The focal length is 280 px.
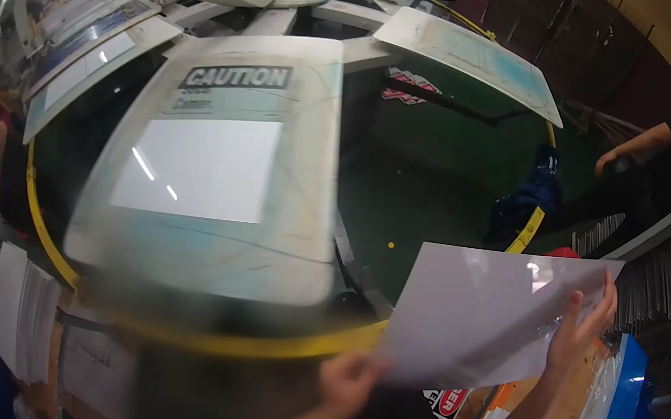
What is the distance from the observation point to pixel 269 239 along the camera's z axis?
1.458 feet

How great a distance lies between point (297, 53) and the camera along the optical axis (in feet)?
2.46

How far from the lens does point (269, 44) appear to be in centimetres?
77.5

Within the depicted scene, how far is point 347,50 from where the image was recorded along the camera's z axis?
850 mm

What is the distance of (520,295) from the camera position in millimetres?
233

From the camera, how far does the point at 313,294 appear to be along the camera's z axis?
40.7 cm

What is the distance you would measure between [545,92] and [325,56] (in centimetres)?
102.1

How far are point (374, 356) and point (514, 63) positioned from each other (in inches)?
56.46

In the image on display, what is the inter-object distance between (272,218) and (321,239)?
92mm

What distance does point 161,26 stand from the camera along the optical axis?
87.4 centimetres

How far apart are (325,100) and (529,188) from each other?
757mm

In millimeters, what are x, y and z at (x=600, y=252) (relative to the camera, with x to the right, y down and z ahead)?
(1695, 280, 1126)

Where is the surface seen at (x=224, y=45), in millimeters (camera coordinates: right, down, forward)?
(-395, -572, 781)

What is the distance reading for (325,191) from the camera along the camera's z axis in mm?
509

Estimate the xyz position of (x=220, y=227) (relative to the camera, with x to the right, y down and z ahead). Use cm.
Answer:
(-19.0, 3.0, 42.8)

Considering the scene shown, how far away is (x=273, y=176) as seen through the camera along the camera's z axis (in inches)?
20.25
